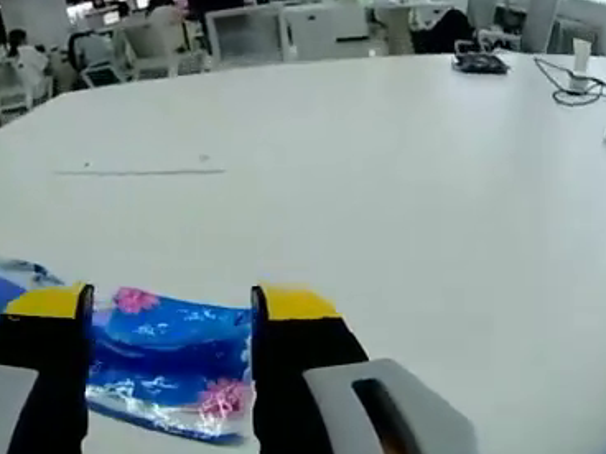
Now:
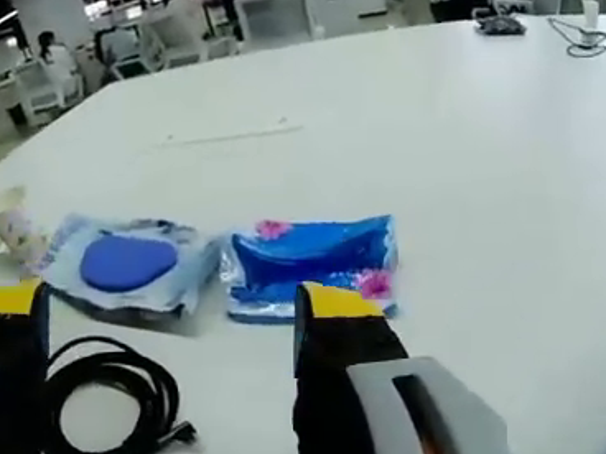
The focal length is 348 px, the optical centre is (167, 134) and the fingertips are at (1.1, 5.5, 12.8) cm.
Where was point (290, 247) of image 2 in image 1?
[143, 333]
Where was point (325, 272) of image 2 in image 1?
[177, 370]
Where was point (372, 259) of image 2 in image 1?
[231, 368]
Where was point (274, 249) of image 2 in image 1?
[125, 330]
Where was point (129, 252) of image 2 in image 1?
out of view
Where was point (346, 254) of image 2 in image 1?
[202, 355]
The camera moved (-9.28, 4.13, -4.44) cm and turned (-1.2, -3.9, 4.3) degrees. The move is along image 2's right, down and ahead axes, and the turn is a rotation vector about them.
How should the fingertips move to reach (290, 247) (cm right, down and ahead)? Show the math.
Match in image 1: (143, 333)
Lens distortion: too large to triangulate
Estimated depth ≈ 25.4 cm
Right of the camera ≈ 9.8 cm
Down from the camera ≈ 9.0 cm
From the fingertips = (right, down, depth) - fingertips = (9.8, 9.0, 25.4) - (1.1, 5.5, 12.8) = (8.7, 3.5, 12.6) cm
Between the fingers? no
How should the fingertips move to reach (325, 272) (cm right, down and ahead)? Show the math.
Match in image 1: (177, 370)
Lens distortion: too large to triangulate
Estimated depth ≈ 23.2 cm
Right of the camera ≈ 12.1 cm
Down from the camera ≈ 10.6 cm
From the fingertips = (right, down, depth) - fingertips = (12.1, 10.6, 23.2) - (1.1, 5.5, 12.8) = (11.0, 5.1, 10.4) cm
Between the fingers? no
